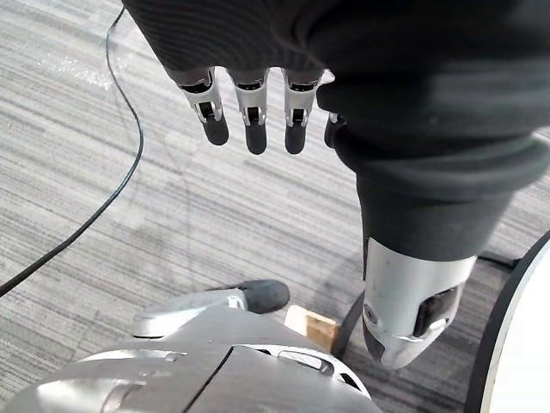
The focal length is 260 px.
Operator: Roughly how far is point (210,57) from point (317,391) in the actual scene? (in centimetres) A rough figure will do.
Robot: 10 centimetres
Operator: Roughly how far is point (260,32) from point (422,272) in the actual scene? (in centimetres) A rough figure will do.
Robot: 7 centimetres
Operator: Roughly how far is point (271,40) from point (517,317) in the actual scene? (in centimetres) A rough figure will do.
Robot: 19 centimetres
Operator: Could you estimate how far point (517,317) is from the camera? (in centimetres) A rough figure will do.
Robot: 15 centimetres
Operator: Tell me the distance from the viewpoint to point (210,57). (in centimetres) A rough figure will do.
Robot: 8 centimetres
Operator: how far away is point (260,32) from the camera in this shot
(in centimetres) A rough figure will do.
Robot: 7 centimetres
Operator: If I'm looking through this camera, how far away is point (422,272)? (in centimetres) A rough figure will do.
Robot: 7 centimetres
